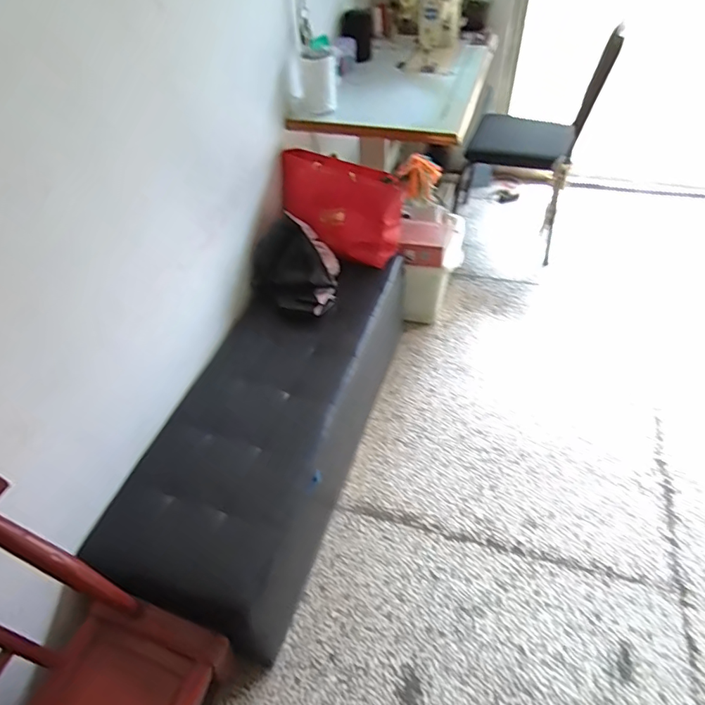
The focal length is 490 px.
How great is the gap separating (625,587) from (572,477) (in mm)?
324

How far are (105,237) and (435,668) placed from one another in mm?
1192

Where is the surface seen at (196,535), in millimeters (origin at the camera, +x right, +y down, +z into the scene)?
(-327, 384, 1038)

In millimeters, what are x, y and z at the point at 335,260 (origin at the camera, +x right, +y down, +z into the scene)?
(-52, -289, 1557)

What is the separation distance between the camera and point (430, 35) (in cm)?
180.6

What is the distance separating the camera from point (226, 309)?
1407 millimetres

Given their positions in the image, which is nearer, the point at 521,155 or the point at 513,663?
the point at 513,663

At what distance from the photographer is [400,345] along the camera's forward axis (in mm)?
1882

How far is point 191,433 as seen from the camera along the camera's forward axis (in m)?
1.21

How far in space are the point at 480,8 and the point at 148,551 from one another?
261.6 centimetres

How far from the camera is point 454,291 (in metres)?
2.13

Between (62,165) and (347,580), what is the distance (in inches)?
44.75

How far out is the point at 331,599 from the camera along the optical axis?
1.27 m

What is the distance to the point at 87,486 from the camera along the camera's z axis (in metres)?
1.02

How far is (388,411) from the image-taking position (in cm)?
169.5

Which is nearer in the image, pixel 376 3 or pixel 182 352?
pixel 182 352

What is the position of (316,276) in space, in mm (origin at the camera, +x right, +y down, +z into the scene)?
(-109, -227, 1482)

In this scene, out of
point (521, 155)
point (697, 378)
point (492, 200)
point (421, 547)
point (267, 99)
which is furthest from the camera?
point (492, 200)

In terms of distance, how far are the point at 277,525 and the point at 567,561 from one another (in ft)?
2.66

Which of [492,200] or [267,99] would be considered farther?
[492,200]

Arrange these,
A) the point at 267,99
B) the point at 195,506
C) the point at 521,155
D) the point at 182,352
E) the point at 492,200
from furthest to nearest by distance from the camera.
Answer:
1. the point at 492,200
2. the point at 521,155
3. the point at 267,99
4. the point at 182,352
5. the point at 195,506

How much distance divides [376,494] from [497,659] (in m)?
0.51

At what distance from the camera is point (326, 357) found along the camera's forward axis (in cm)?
137.1
